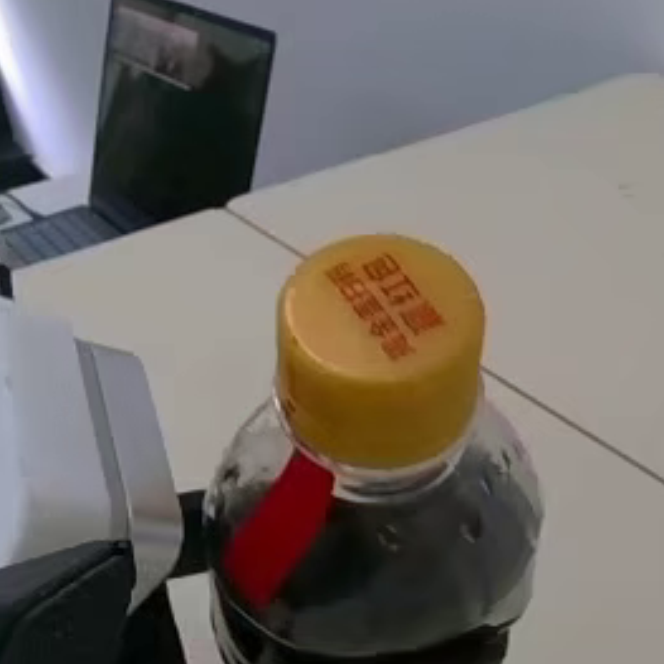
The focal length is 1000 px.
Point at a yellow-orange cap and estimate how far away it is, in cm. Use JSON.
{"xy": [377, 342], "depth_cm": 12.4}
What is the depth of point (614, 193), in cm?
56.8
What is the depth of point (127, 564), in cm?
10.0
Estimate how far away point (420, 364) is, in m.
0.122
